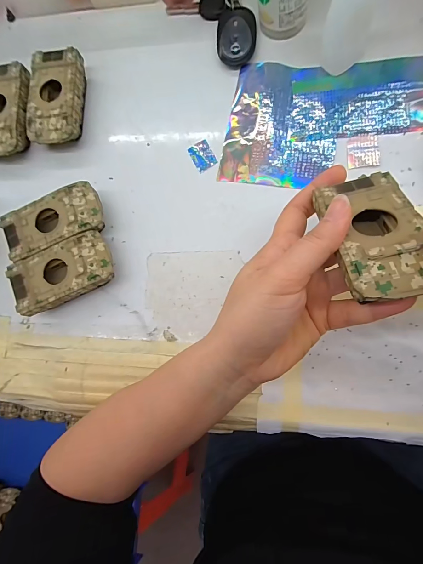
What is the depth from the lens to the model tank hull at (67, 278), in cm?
28.6
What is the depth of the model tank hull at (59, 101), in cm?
31.0
